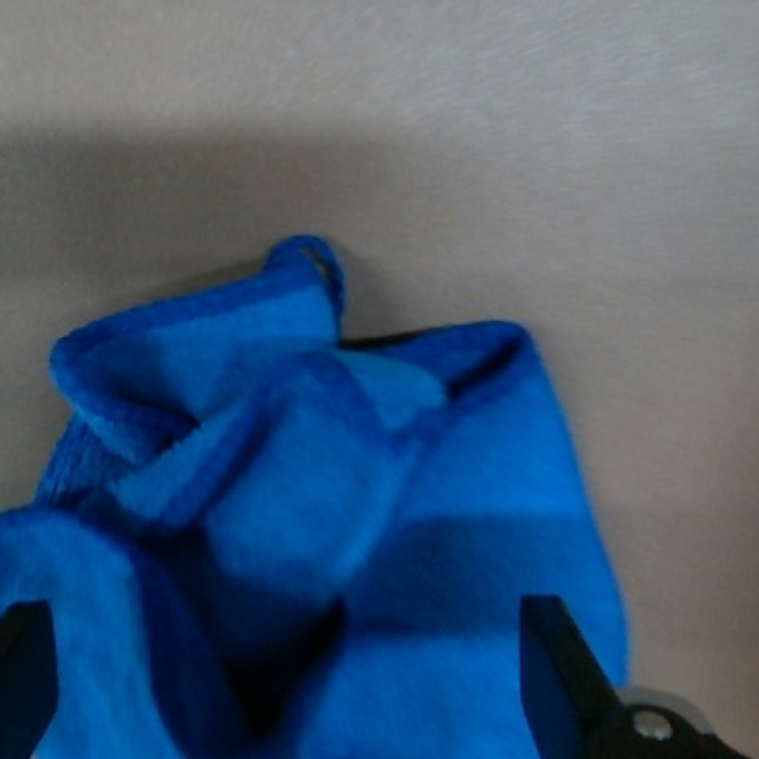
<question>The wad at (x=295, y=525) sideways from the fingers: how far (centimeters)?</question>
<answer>right by 0.2 centimetres</answer>
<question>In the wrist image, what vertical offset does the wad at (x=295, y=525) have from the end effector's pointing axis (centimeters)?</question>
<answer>up by 2.4 centimetres</answer>
